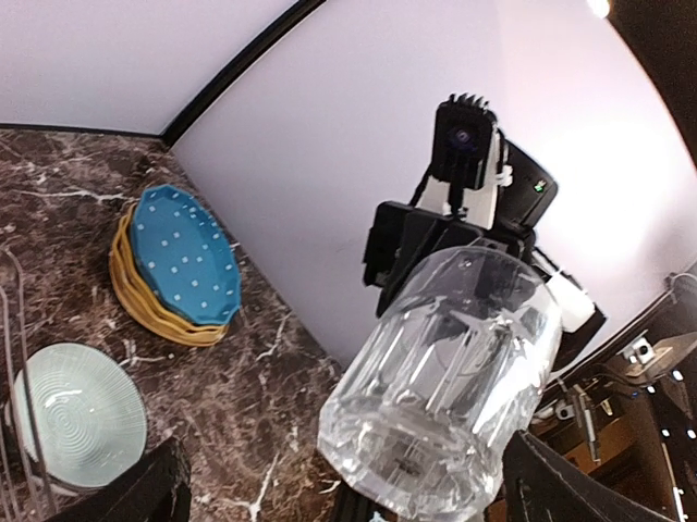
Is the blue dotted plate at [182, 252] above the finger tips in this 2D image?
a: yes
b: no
a
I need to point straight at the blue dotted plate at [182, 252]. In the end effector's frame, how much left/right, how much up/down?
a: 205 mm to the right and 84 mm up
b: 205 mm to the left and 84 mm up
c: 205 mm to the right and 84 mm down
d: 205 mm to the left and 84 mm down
d
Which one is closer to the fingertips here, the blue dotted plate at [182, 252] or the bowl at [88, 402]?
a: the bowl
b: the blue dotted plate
a
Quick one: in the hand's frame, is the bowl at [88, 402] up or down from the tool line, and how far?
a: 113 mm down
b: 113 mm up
a
